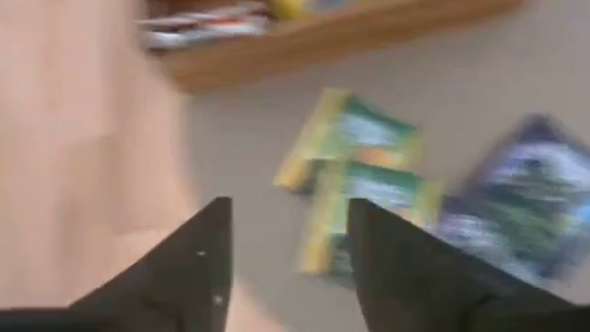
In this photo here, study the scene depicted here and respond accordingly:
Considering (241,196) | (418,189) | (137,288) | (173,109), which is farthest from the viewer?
(173,109)

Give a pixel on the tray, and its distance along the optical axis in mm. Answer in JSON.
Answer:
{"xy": [352, 20], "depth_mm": 288}

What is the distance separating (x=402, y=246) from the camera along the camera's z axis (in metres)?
0.081

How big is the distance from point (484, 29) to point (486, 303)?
0.283 m

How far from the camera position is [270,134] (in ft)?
1.036

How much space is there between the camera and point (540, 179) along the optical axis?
275 mm

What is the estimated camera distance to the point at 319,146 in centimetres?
30.4

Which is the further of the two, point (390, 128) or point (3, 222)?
point (3, 222)

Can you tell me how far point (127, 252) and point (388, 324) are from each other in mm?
270

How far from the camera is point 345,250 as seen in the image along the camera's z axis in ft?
0.932

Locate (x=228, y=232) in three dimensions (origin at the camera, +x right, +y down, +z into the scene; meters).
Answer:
(-0.013, 0.013, 0.088)

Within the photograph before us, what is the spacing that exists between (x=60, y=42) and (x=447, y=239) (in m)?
0.342

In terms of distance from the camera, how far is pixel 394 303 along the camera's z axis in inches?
3.32

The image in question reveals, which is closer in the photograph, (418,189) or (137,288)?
(137,288)

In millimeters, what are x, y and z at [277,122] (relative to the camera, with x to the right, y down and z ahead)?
(-13, -31, 317)

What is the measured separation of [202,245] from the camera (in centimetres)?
7.7

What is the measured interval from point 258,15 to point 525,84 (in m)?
0.172

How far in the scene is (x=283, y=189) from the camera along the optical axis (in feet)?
1.002
